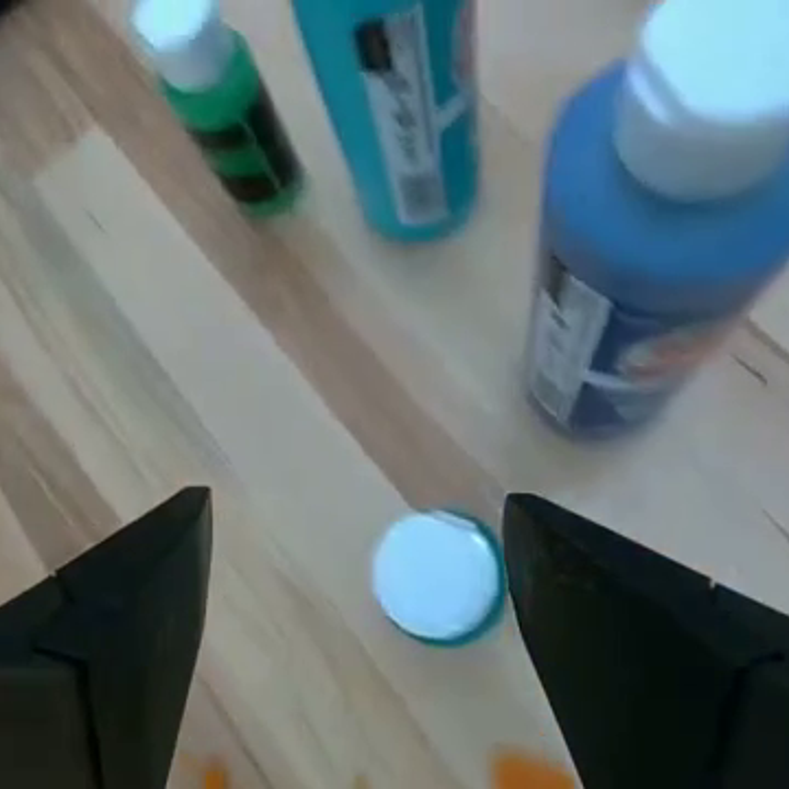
**In pixel coordinates, is x of the big blue bottle @ [680, 242] minus x of the teal bottle @ [386, 110] negative or positive?**
Positive

**As the wrist camera sees it, which direction, left or right, takes the gripper away from contact with the big blue bottle @ [680, 242]?**
Left

**If a radar at the camera scanned the scene, which of the teal bottle @ [386, 110] or the big blue bottle @ [680, 242] would give the shorter echo delay?**
The big blue bottle

**Suppose someone insists the big blue bottle @ [680, 242] is not closer to the camera than the teal bottle @ [386, 110]. Are they right or wrong?**
Wrong

**Turn the image upside down: which of the teal bottle @ [386, 110] or the small white-capped bottle @ [439, 579] would now appear lower?**
The teal bottle

